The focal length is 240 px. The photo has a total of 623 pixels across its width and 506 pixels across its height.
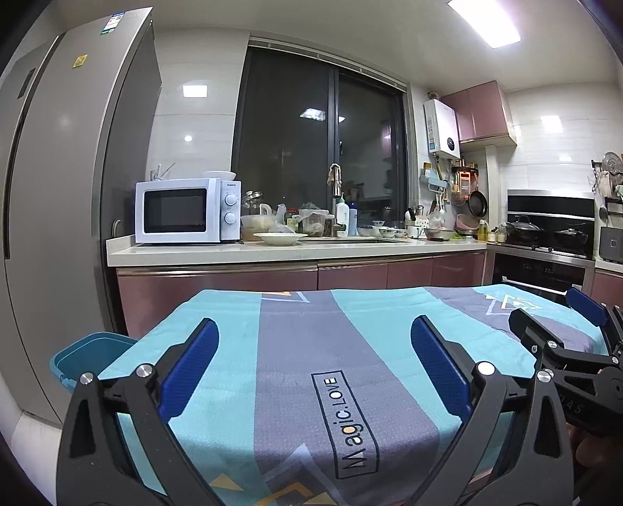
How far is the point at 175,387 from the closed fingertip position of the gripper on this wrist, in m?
0.082

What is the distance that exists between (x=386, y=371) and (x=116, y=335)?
20.38 inches

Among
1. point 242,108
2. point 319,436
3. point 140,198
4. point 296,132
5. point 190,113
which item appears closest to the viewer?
point 319,436

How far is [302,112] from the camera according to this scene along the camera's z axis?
153.9cm

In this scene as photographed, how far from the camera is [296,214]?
147.6cm

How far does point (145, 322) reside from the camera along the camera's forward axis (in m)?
0.654

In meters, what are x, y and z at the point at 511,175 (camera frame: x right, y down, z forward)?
(1.946, -0.757, 1.682)

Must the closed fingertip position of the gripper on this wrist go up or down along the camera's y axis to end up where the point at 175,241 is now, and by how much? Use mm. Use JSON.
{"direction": "up", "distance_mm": 80}

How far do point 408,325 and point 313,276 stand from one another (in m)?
0.520

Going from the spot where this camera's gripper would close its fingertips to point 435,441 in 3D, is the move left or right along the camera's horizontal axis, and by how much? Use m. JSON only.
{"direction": "right", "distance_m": 0.110}

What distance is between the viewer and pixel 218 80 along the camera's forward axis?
3.745 feet

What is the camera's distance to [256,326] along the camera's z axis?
406 mm

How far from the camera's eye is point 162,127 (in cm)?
104.9

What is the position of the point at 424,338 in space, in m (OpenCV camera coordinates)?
(0.053, 0.041, 0.101)

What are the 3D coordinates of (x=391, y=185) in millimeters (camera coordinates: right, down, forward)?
(690, -599, 2020)

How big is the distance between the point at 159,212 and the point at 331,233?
3.282ft

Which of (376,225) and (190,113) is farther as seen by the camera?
(376,225)

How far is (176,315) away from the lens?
1.348ft

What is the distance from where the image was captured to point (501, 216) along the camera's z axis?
6.065 feet

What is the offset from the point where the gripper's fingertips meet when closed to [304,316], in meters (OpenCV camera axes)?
(-0.018, 0.090, 0.329)

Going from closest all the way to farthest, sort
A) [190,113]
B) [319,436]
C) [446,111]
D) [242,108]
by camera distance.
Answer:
[319,436] < [190,113] < [242,108] < [446,111]

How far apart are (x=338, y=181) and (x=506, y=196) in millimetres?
1839

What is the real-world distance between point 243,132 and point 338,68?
3.414 ft

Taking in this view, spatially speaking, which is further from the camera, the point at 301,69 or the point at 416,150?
the point at 416,150

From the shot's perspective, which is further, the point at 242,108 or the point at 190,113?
the point at 242,108

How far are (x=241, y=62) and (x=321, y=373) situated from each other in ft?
5.722

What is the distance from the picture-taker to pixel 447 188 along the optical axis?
207.2 cm
